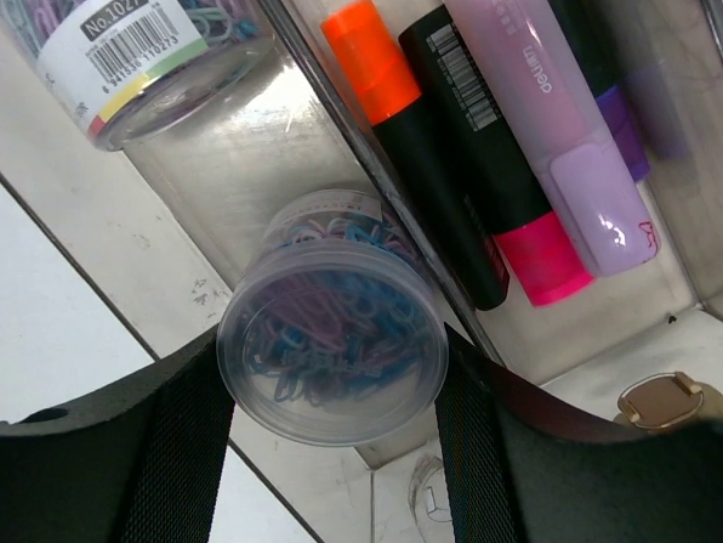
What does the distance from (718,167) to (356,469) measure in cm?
18.6

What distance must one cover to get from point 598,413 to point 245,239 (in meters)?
0.17

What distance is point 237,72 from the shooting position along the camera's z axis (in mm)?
138

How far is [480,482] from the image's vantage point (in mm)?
89

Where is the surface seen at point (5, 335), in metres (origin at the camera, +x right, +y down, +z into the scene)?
(-0.148, 0.027, 0.194)

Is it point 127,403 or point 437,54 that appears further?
point 437,54

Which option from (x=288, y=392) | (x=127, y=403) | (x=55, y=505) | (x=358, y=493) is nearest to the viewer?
(x=55, y=505)

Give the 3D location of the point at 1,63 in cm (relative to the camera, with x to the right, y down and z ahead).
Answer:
(-12.2, -7.0, 15.7)

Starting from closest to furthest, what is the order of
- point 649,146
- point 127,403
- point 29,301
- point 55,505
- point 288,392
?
1. point 55,505
2. point 127,403
3. point 288,392
4. point 649,146
5. point 29,301

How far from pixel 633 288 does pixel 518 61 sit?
10.4 cm

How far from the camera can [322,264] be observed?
11.0 centimetres

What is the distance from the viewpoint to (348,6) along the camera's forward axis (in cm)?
13.2

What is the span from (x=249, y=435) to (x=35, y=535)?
158 millimetres

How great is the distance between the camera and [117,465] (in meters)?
0.07

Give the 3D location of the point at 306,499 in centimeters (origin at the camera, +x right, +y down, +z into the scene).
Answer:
(-2.6, 10.8, 22.3)

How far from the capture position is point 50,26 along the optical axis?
0.333 ft

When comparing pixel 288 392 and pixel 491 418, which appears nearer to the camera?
pixel 491 418

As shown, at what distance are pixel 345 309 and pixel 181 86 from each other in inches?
2.66

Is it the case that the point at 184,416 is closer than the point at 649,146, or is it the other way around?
the point at 184,416

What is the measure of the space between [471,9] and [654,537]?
128mm

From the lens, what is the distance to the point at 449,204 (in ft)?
0.49

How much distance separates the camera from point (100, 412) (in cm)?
7.6

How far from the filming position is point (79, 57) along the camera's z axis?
0.10 meters
